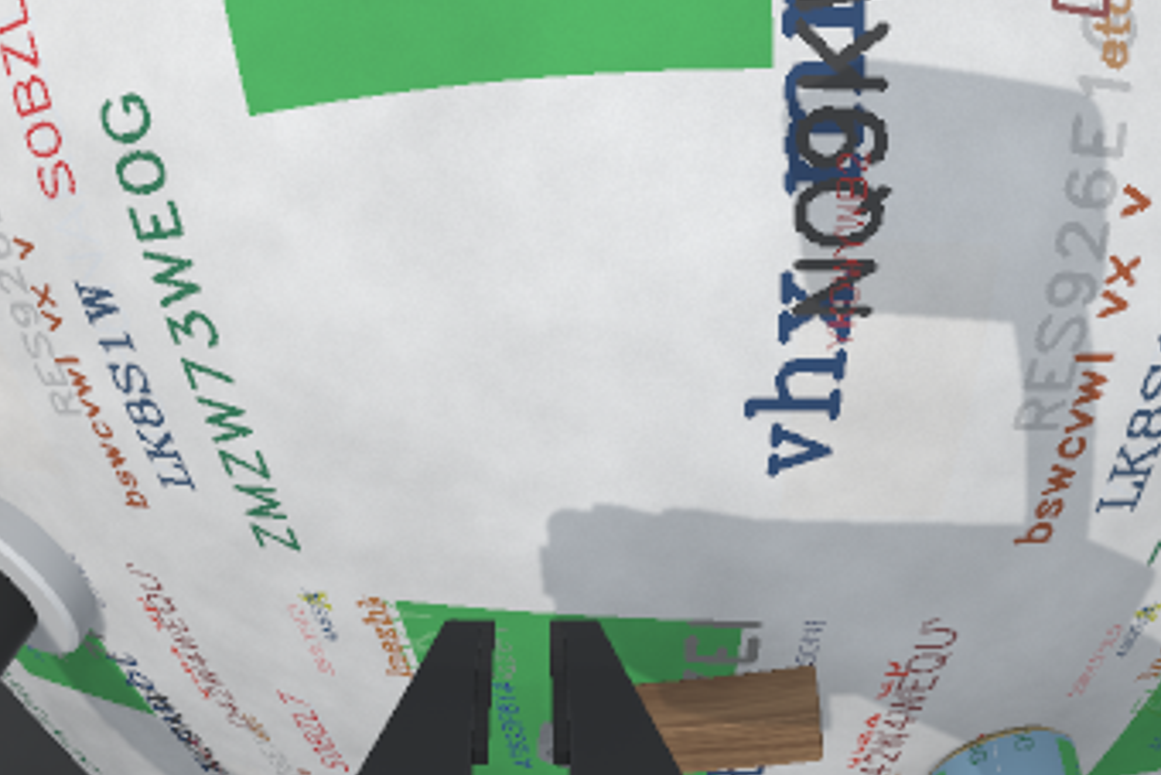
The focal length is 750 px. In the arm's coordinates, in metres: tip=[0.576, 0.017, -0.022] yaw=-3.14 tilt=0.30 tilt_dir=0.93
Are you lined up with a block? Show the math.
Block: pixel (739, 718)
Spot straight below the gripper: (574, 412)
Gap right in the picture ~ 0.060 m
Gap up in the picture ~ -0.096 m
Picture right, in the arm's axes = (cos(yaw), sin(yaw)) = (cos(-3.14), sin(-3.14)) = (-1.000, -0.002)
Picture up, in the arm's axes = (-sin(yaw), cos(yaw)) = (0.002, -1.000)
Move = gap right * picture right + gap up * picture up = 0.060 * (-1.000, -0.002) + (-0.096) * (0.002, -1.000) = (-0.060, 0.096) m
Target = tip + move = (0.576, 0.017) + (-0.060, 0.096) = (0.516, 0.113) m
Length of the move = sqrt((-0.060)**2 + 0.096**2) = 0.113 m
Lined up (within 0.02 m)? 0.113 >= 0.02, so no
